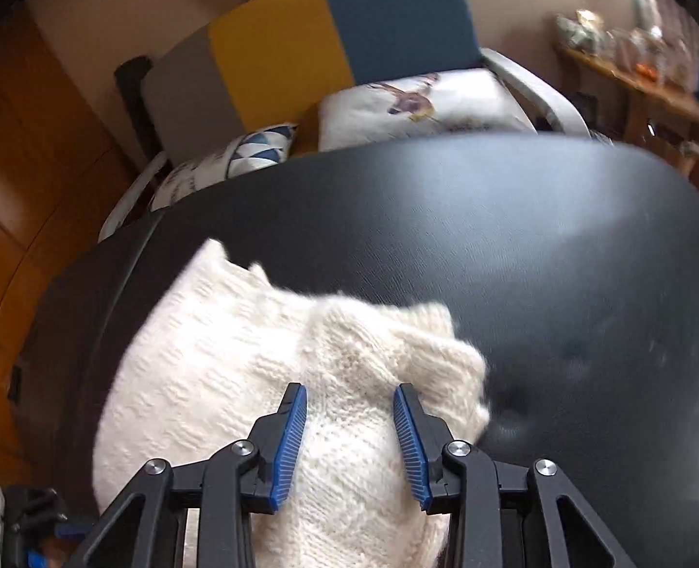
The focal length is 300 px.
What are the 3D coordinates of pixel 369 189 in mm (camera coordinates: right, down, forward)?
(20, -94, 286)

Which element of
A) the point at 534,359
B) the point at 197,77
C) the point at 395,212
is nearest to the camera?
the point at 534,359

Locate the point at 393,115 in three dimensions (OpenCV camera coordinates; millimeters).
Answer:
(94, -367, 571)

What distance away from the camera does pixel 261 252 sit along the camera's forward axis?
0.912 feet

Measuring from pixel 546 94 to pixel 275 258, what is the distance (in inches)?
20.99

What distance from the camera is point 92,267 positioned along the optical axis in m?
0.470

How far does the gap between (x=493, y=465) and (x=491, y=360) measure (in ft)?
0.342

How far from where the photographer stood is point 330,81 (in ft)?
2.335

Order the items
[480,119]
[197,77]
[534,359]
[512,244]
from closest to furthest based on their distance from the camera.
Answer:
[534,359] → [512,244] → [480,119] → [197,77]

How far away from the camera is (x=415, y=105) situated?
0.556 meters

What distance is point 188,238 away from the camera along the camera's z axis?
0.351m

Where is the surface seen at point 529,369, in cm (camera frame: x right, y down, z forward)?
(10.6, 4.7, 14.7)

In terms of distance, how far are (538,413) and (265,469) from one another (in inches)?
5.68

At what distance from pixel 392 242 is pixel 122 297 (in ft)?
1.224

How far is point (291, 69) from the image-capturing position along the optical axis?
2.272 feet

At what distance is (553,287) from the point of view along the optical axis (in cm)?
17.1

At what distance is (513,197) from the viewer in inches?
8.99

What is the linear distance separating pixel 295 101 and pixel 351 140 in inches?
13.06

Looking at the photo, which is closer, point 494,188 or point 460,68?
point 494,188

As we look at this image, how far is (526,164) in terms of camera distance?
251 millimetres

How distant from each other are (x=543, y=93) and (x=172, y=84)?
1080 millimetres

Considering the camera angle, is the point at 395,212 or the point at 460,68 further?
the point at 460,68
